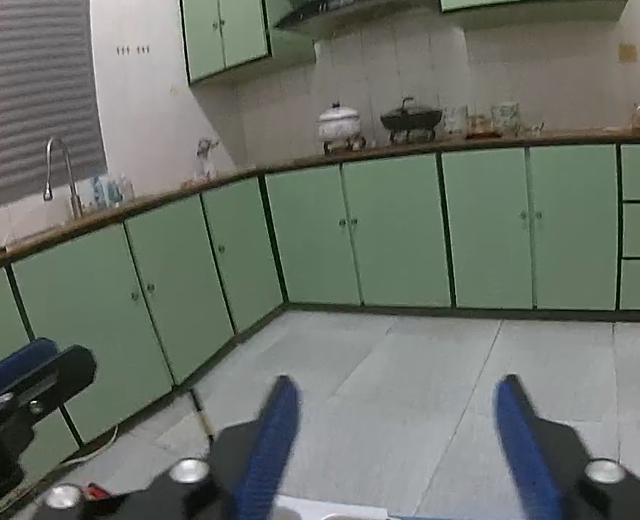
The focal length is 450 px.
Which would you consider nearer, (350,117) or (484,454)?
(484,454)

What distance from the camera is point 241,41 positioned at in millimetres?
2193

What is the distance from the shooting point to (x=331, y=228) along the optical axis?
2.142m

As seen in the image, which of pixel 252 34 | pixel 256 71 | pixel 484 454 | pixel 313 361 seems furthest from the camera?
pixel 256 71

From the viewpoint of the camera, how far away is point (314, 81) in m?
2.522

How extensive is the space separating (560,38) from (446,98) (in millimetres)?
684

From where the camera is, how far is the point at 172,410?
164.5 cm

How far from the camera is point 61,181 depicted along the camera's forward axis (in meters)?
1.834

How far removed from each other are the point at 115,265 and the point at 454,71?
1.819 meters

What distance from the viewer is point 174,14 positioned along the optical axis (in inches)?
91.37

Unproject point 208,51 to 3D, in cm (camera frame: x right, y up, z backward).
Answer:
(-67.6, 118.1, -232.3)

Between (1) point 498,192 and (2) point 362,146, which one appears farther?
(2) point 362,146

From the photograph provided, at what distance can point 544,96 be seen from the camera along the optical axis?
188.9 centimetres

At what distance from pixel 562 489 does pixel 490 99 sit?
2280mm

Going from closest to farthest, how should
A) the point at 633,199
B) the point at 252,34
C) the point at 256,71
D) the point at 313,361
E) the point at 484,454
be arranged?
the point at 484,454, the point at 633,199, the point at 313,361, the point at 252,34, the point at 256,71

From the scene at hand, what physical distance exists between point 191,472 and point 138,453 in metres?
1.578

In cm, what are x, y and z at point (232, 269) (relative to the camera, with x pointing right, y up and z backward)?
(-41.4, -4.4, -209.2)

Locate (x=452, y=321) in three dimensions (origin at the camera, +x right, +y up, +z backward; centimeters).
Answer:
(58.9, -27.6, -192.8)

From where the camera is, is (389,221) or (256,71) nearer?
(389,221)

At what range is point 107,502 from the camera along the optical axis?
83mm

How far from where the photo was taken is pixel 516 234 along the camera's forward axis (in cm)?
168.0

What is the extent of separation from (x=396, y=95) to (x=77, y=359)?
2368 mm

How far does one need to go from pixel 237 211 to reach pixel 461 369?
1254 mm
